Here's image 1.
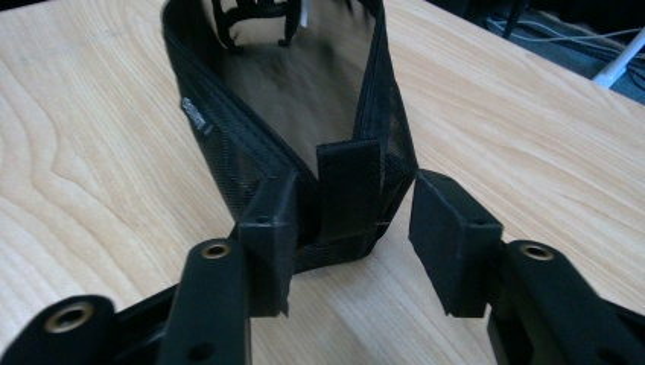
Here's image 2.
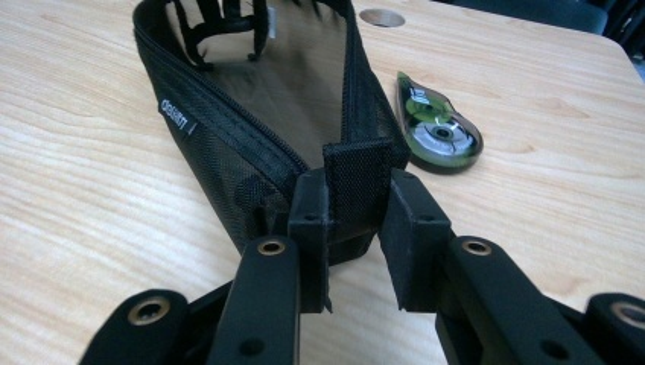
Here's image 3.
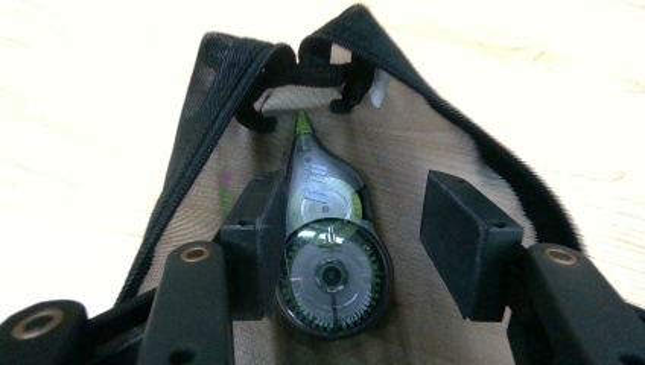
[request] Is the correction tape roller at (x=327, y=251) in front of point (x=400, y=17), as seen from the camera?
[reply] Yes.
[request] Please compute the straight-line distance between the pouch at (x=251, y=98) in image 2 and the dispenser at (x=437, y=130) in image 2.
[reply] Roughly 125 mm in a straight line.
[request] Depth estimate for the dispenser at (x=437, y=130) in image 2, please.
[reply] The dispenser at (x=437, y=130) in image 2 sits about 206 mm away.
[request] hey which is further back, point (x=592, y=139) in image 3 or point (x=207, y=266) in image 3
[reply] Point (x=592, y=139) in image 3 is further.
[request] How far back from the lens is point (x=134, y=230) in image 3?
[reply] I'd say 154 mm.
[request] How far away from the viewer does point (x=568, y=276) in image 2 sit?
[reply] The depth is 160 mm.
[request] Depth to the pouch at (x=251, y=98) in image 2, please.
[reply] It's about 229 mm away.
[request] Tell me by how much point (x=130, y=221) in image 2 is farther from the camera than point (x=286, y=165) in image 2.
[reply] 68 mm, approximately.
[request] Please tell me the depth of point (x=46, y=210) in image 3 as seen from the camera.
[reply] Roughly 156 mm from the viewpoint.
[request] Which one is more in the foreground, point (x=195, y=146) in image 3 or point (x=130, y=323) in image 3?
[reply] Point (x=130, y=323) in image 3 is closest.
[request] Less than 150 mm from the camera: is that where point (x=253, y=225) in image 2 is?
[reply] Yes.
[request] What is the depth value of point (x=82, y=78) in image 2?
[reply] Looks like 238 mm.
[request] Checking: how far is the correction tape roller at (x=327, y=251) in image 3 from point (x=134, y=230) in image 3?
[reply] It comes to 98 mm.
